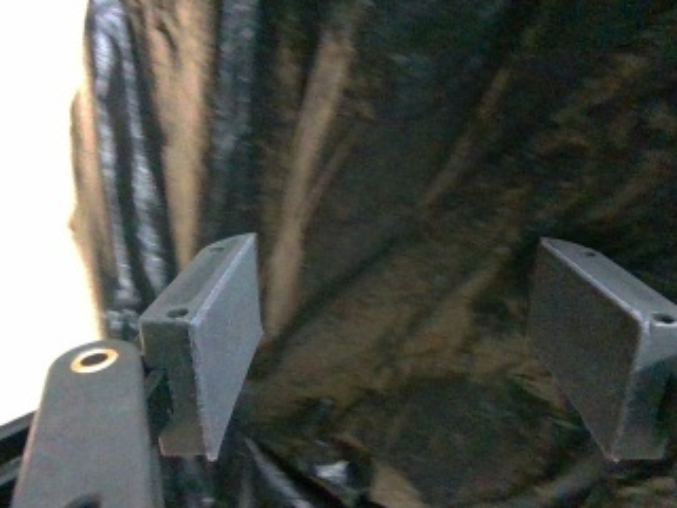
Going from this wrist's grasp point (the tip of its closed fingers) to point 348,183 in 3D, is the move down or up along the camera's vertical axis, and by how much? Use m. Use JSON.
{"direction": "up", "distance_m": 0.028}

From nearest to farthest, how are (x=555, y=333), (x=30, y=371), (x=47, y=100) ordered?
(x=555, y=333), (x=30, y=371), (x=47, y=100)

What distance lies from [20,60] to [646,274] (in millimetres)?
388

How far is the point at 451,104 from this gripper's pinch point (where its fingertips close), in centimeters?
4.7

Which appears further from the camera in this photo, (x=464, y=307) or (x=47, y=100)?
(x=47, y=100)

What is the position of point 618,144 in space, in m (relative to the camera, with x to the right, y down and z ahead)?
(0.058, -0.023, 0.092)

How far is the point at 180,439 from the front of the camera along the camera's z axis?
76 millimetres

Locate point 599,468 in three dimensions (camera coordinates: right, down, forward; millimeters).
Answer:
(68, 55, 116)

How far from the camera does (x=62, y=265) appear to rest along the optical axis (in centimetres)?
23.2

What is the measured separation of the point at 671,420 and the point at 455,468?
3.65 inches

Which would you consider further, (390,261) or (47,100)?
(47,100)

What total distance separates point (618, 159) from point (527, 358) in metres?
0.06

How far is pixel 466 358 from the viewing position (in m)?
0.13

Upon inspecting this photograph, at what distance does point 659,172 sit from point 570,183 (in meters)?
0.02

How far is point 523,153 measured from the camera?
10.3 cm

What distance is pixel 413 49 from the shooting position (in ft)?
0.40

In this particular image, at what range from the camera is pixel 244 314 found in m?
0.10

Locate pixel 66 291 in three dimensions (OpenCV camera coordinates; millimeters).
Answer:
(-131, 18, 224)

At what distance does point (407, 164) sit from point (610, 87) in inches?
2.01

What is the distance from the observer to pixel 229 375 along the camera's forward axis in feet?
0.29

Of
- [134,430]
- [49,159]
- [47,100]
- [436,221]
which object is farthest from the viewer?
[47,100]

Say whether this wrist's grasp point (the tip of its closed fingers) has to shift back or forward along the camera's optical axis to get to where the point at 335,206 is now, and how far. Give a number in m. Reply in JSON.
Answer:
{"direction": "forward", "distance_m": 0.034}

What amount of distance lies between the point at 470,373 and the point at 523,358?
0.061ft

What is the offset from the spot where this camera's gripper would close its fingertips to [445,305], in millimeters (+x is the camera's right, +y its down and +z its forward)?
(17, 9, 21)

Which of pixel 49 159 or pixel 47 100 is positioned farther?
pixel 47 100

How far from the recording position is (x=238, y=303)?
94 millimetres

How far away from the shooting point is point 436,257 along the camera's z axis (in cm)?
12.9
